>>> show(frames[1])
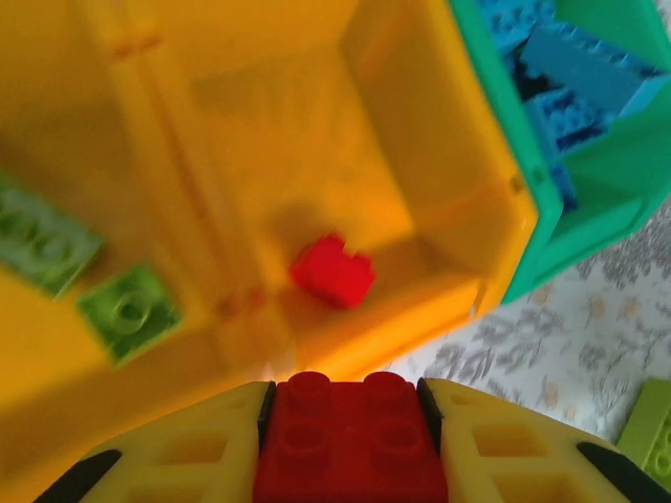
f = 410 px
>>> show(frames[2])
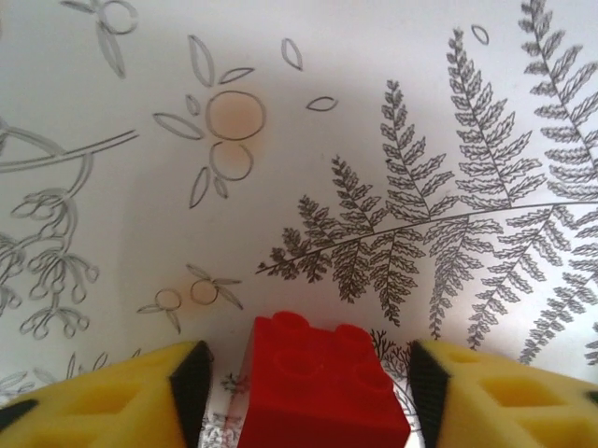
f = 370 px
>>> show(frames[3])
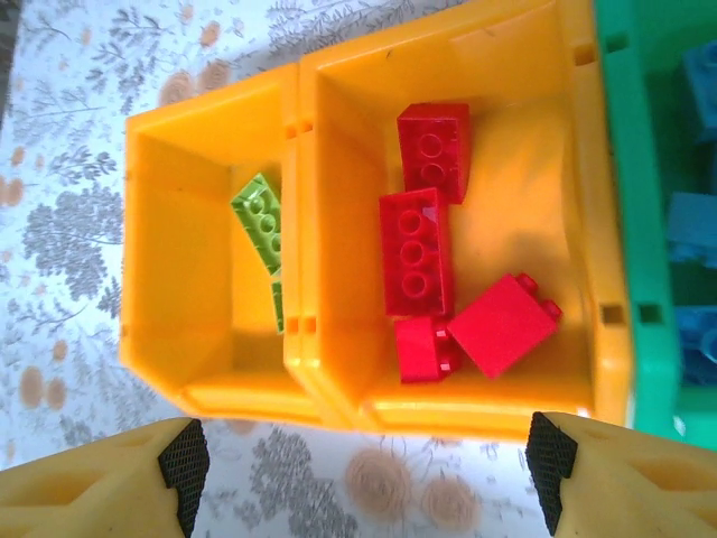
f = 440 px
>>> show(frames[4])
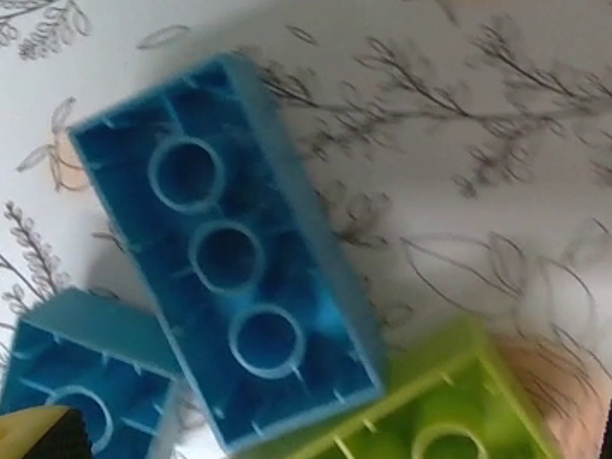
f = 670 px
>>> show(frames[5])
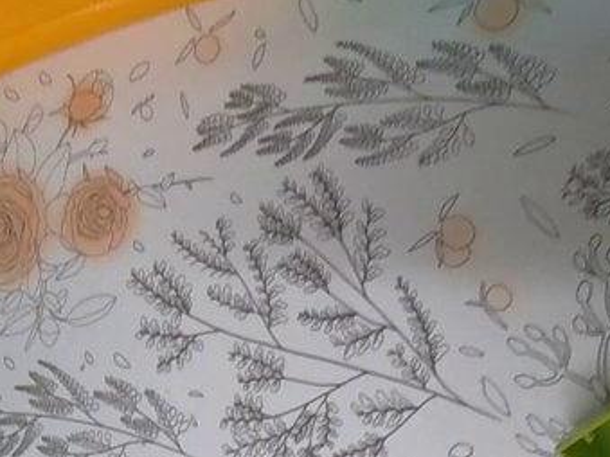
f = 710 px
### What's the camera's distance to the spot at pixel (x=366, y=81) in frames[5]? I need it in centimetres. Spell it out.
twenty centimetres

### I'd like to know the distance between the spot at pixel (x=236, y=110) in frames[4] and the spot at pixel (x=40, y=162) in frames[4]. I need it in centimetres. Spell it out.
five centimetres

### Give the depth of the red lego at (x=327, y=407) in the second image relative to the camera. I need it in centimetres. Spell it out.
seven centimetres

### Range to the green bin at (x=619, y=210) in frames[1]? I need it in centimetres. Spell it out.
twenty-three centimetres

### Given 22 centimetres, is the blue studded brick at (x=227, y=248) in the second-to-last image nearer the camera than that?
yes

